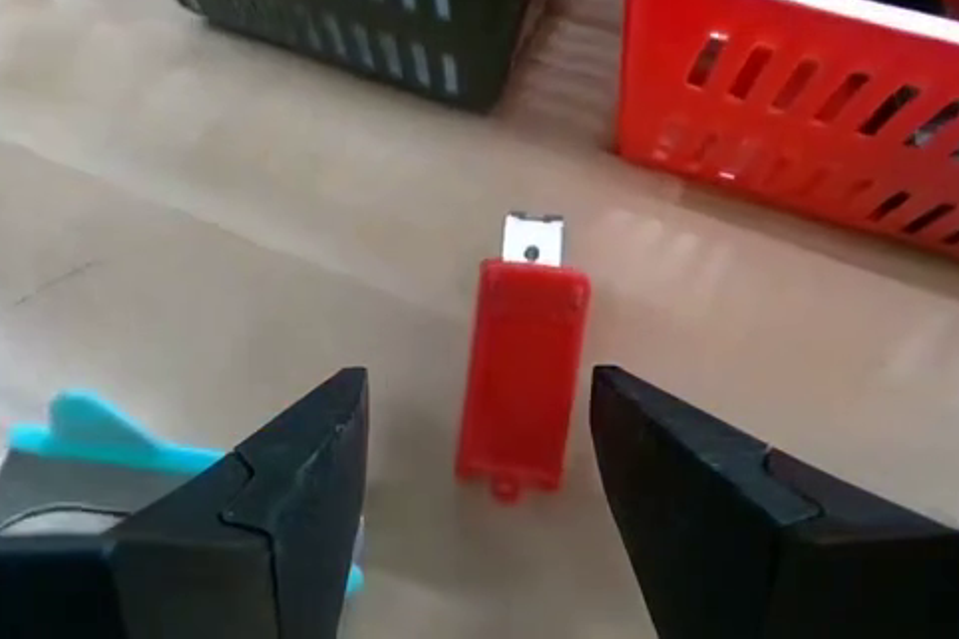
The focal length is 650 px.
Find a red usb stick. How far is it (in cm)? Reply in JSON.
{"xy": [522, 373], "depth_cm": 9.9}
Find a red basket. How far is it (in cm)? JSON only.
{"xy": [854, 72], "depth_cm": 9.6}
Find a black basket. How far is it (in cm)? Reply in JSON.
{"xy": [357, 12], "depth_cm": 13.1}
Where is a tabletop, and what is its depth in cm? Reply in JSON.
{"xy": [18, 261], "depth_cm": 13.7}
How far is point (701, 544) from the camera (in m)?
0.073
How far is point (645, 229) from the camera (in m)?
0.136
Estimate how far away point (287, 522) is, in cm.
6.4
